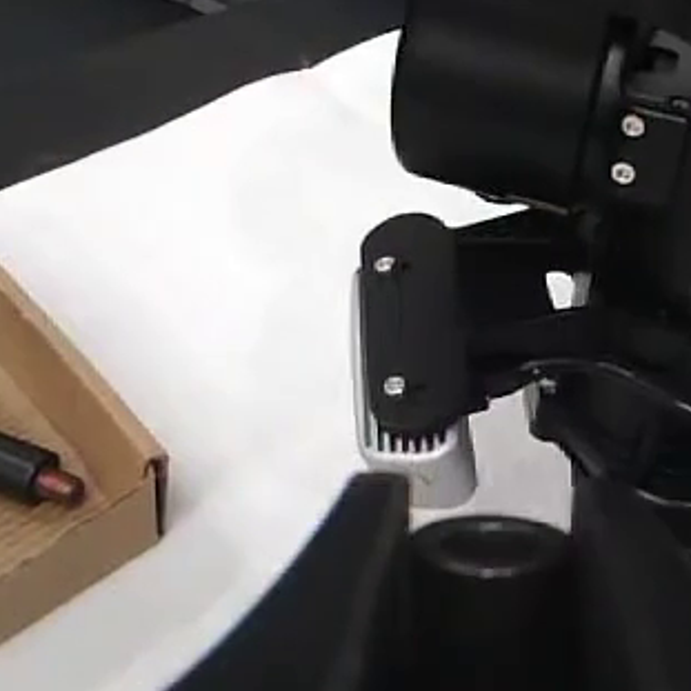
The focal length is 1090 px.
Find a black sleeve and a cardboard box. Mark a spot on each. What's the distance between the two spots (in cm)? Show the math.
Black sleeve: at (481, 687), depth ≈ 10.2 cm
Cardboard box: at (41, 332), depth ≈ 35.1 cm
Offset in the image plane ≈ 14.0 cm
Depth offset = 35.1 - 10.2 = 24.9 cm
Total distance = sqrt(offset in the image plane^2 + depth offset^2) = sqrt(14.0^2 + 24.9^2) = 28.6 cm
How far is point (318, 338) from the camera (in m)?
0.417
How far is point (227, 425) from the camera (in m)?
0.382
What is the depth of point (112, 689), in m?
0.311
